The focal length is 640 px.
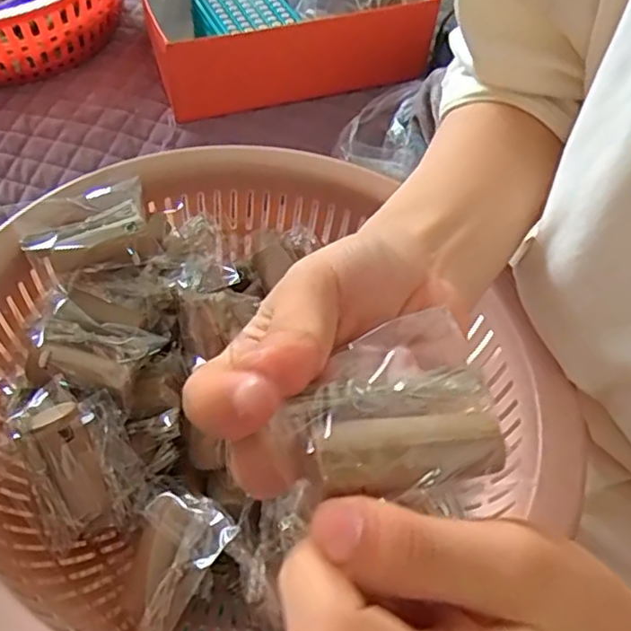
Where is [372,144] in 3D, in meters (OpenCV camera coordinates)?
(0.057, -0.176, 0.650)

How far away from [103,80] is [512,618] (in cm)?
69.7

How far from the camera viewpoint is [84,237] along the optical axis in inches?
12.46

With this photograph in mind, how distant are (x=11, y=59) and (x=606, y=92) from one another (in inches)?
24.75

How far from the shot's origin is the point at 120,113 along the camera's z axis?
0.661m

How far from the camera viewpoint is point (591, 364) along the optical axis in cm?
28.4

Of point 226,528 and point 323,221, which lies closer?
point 226,528

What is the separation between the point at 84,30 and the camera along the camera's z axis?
26.54 inches

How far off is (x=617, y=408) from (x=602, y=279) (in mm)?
61

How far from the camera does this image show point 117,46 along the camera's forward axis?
2.436 feet

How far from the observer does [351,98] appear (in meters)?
0.719

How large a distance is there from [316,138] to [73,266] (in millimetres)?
461

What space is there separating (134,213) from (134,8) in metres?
0.591

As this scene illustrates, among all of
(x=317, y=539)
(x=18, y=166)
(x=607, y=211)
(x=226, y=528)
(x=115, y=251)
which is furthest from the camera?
(x=18, y=166)

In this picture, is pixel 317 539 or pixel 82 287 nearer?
pixel 317 539

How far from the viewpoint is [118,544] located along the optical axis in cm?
32.9

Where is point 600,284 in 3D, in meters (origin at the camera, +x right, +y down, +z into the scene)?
(0.110, -0.013, 0.260)

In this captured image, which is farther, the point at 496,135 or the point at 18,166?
the point at 18,166

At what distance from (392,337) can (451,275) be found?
0.064 metres

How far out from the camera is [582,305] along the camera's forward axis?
0.888 ft

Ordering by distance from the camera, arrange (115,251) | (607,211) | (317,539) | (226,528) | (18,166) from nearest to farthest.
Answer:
(317,539) < (607,211) < (226,528) < (115,251) < (18,166)

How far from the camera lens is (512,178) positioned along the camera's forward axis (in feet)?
0.962

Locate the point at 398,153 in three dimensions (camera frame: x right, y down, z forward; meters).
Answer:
(0.079, -0.155, 0.612)
